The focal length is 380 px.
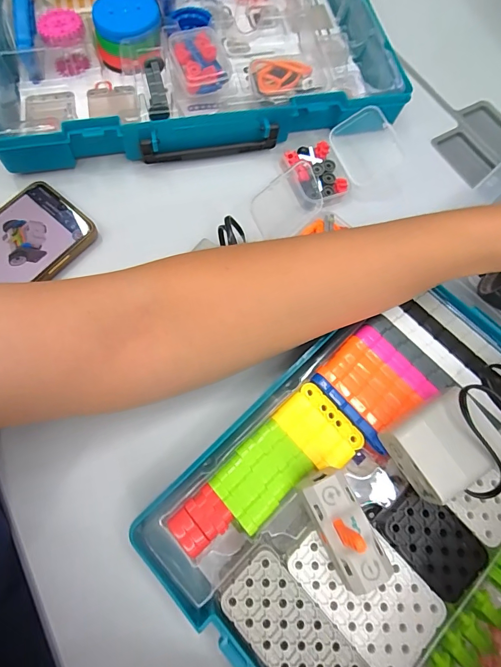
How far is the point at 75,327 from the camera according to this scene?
0.195m

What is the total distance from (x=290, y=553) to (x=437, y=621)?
0.083 m

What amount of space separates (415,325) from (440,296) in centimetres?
2.9

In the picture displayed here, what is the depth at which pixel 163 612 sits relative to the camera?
0.804 ft

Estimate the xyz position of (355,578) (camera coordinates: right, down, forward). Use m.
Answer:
(0.050, 0.121, 0.208)

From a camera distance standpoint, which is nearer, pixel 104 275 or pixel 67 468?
pixel 104 275

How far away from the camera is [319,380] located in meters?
0.256

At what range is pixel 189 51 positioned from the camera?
0.318 meters

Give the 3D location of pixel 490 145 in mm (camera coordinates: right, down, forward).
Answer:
(231, -188, 389)

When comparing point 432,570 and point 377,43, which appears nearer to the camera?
point 432,570

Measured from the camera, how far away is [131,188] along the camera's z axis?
324 millimetres

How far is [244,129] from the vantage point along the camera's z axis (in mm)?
324

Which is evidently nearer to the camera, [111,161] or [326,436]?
[326,436]

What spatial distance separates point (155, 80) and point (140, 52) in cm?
4.1

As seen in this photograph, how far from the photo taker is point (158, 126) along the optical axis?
296 mm

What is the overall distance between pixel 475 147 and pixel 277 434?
34.1 centimetres

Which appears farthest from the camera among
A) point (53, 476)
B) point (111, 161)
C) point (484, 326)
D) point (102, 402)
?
point (111, 161)

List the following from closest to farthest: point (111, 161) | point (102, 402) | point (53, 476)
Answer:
point (102, 402) → point (53, 476) → point (111, 161)

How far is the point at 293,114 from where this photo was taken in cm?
31.8

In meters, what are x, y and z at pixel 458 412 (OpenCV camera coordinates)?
(0.113, 0.042, 0.230)

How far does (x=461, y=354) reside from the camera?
269 mm

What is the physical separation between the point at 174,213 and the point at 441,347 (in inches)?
9.25
